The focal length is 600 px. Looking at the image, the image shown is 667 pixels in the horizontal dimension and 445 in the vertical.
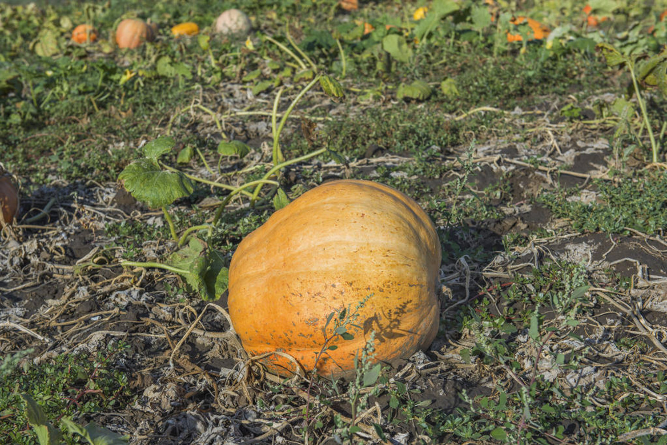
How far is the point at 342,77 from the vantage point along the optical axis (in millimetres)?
6605

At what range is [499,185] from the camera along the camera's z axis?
4531mm

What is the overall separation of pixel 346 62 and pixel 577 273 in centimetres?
462

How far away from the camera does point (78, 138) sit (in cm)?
585

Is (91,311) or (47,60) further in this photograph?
(47,60)

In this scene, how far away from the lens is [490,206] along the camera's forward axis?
432 centimetres

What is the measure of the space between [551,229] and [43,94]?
5.65m

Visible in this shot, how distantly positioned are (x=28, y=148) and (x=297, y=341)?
4241 millimetres

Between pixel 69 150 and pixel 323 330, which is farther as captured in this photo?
pixel 69 150

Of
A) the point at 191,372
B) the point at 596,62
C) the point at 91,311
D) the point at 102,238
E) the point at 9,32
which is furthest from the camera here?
the point at 9,32

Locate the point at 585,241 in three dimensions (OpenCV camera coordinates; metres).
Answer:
(1.58, 0.12, 3.75)

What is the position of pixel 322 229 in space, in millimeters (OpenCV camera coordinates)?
(-51, 33, 2768)

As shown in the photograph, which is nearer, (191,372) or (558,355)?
(558,355)

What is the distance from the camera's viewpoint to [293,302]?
2719 mm

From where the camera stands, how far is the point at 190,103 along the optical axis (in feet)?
20.3

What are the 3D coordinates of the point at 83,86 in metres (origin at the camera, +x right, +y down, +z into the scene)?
(-2.62, -1.42, 6.25)

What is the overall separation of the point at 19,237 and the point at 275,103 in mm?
2100

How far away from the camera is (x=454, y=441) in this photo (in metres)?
2.52

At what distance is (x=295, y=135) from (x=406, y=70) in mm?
1820

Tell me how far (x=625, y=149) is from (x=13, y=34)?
890 cm

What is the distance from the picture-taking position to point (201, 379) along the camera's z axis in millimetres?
2977

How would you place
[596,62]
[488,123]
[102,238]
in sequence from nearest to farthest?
[102,238]
[488,123]
[596,62]

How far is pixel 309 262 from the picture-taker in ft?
8.94
